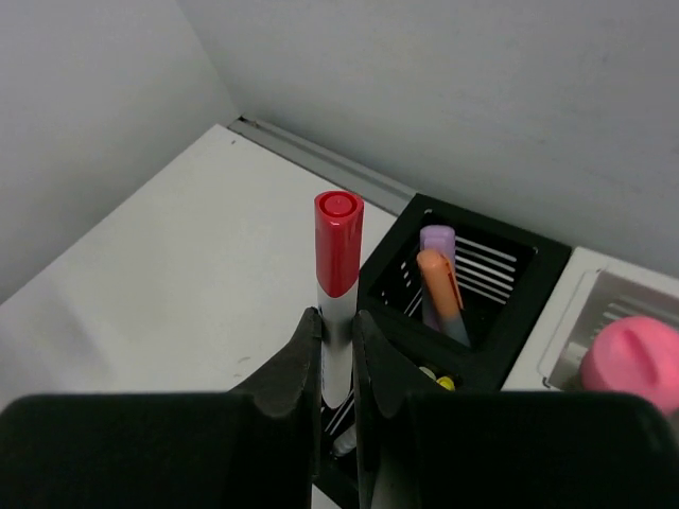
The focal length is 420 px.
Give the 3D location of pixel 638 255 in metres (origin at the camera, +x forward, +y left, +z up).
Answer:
(0.358, -0.252, 0.004)

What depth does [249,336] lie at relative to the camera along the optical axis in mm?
420

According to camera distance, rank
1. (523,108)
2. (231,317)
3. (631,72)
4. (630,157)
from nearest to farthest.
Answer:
(631,72) → (630,157) → (523,108) → (231,317)

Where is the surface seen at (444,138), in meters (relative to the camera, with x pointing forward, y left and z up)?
(0.426, -0.099, 0.124)

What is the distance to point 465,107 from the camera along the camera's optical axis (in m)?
0.378

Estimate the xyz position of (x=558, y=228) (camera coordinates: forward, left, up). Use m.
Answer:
(0.402, -0.205, 0.030)

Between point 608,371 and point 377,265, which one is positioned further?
point 377,265

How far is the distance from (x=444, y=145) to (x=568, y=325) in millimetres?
266

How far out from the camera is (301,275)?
1.464 feet

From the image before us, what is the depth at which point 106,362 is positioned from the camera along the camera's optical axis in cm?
44.9

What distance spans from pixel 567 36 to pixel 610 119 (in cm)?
6.6

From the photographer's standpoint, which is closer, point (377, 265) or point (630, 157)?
point (377, 265)

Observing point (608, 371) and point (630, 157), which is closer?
point (608, 371)

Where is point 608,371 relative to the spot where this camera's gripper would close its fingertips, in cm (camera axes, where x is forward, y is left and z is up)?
(3.7, -12.0, -2.9)

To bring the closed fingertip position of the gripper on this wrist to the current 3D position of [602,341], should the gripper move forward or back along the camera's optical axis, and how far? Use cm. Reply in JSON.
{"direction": "forward", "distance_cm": 4.3}

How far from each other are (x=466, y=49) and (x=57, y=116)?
22.16 inches

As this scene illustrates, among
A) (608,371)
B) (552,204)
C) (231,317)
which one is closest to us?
(608,371)

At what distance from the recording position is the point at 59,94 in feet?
1.877

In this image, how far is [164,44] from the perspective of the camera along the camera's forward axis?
639 mm

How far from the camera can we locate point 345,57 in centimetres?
44.4

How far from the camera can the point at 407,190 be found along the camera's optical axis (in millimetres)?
503

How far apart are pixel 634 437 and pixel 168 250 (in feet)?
1.800

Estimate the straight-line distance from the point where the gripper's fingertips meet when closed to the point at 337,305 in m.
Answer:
0.020

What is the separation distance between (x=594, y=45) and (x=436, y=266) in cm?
17.5

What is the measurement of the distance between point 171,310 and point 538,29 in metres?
0.432

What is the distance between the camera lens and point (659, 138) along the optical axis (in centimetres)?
27.7

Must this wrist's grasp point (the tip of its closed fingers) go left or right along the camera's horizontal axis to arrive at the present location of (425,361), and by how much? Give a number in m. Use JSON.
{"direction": "right", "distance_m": 0.047}
